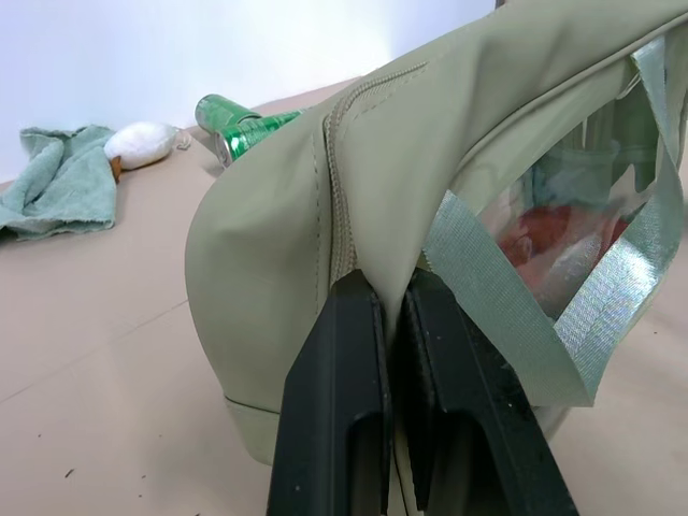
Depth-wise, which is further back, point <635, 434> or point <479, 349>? In this photo, of point <635, 434> and point <479, 349>, the more distant one is point <635, 434>.
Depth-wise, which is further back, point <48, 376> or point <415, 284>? In this photo, of point <48, 376> and point <415, 284>, the more distant one is point <48, 376>.
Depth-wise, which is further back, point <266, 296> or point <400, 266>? In this photo, of point <266, 296> and point <400, 266>, the more distant one is point <266, 296>.
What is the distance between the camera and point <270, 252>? Along the camera's viewing axis, point <270, 252> is 0.106 m out.
